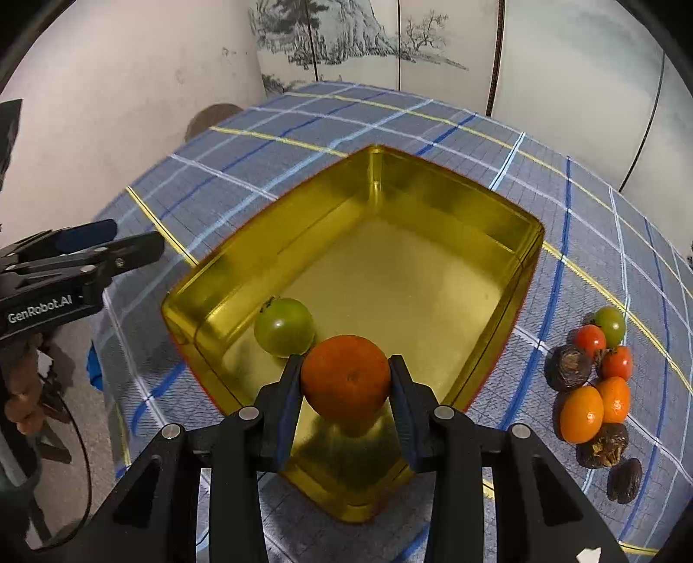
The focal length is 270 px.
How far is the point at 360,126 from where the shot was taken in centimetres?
35.9

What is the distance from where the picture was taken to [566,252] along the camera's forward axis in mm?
204

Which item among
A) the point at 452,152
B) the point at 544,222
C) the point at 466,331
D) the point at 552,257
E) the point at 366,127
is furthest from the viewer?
the point at 366,127

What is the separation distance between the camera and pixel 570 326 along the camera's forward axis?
6.43 inches

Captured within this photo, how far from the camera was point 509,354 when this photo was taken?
6.29 inches

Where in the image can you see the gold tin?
(526, 277)

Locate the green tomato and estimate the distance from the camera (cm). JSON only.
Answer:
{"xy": [284, 325], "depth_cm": 15.1}

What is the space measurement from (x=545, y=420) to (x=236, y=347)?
22.8cm

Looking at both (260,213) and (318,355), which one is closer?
(318,355)

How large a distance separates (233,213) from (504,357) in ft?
0.937

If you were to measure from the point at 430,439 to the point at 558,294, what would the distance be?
0.203m

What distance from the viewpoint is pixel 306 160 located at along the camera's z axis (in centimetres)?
30.7

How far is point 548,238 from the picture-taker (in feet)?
0.704

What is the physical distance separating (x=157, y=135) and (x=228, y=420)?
172.9cm

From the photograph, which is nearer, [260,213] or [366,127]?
[260,213]

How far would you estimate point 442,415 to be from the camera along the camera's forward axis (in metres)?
0.075

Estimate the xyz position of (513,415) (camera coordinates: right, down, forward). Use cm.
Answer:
(11.2, 8.0, 13.6)

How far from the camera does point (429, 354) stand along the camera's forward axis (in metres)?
0.167

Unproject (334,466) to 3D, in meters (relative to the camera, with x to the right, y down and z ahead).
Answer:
(-0.006, 0.101, 0.133)
